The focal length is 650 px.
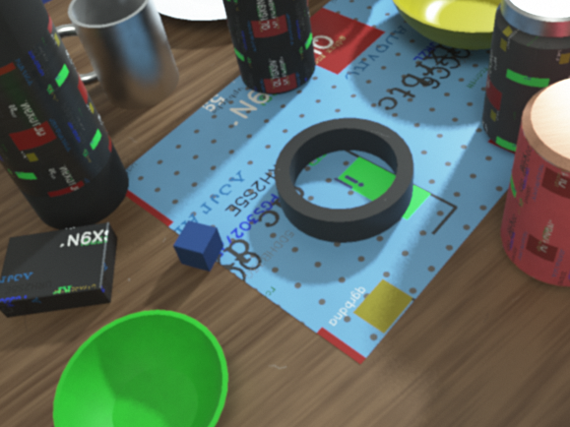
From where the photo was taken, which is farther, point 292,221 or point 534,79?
point 292,221

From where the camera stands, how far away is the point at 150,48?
1.750ft

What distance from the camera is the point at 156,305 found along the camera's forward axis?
17.36 inches

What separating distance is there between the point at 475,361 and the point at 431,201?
0.12m

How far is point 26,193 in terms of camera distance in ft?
1.53

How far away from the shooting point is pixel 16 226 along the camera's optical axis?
1.653 feet

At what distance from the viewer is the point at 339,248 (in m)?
0.45

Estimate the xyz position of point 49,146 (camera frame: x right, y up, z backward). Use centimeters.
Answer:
(-15.4, 4.4, -42.8)

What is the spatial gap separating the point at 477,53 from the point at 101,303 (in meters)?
0.36

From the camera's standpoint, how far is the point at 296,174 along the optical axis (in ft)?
1.61

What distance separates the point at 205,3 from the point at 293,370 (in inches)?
15.83

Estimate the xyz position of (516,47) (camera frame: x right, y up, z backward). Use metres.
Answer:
(0.143, 0.103, -0.407)

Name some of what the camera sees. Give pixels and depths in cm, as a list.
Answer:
- mug (123, 44): 51.7 cm
- bowl (142, 385): 40.2 cm
- box (57, 271): 44.5 cm

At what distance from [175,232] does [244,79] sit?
0.512ft

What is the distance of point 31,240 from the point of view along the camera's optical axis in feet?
1.53

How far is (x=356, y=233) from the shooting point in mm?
442
